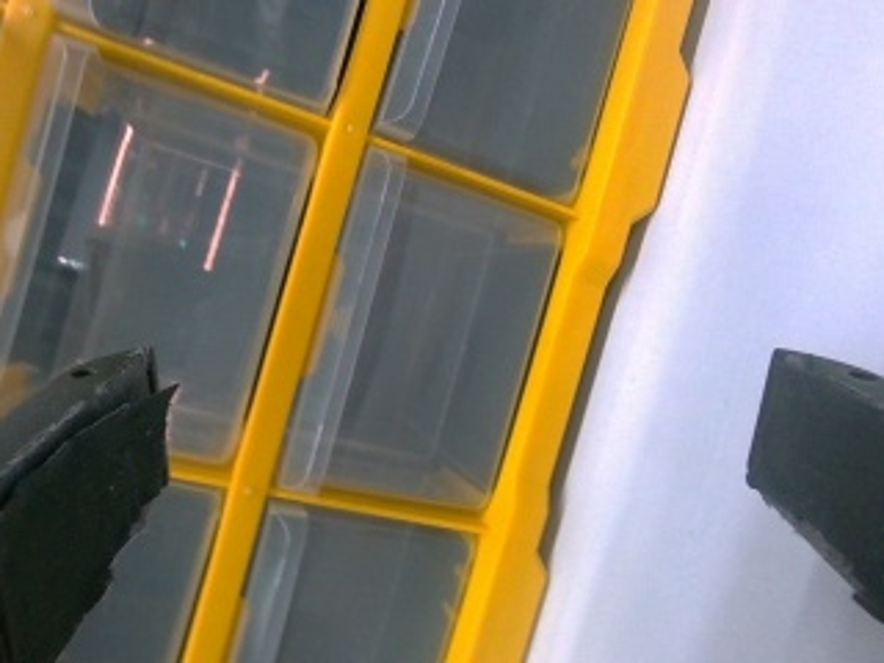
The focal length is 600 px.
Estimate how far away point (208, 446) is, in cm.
19.5
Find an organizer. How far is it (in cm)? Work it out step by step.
Pixel: (410, 390)
Endpoints: (381, 490), (465, 190)
Size in the image = sqrt((465 - 381)**2 + (490 - 190)**2) = 312 px
Physical size ~ 11.1 cm
Depth = focal length * physical size / size in the image = 600 * 11.1 / 312 = 21.3 cm
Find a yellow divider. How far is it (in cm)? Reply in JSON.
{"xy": [650, 84], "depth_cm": 21.2}
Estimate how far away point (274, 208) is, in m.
0.20
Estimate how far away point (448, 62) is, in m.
0.21
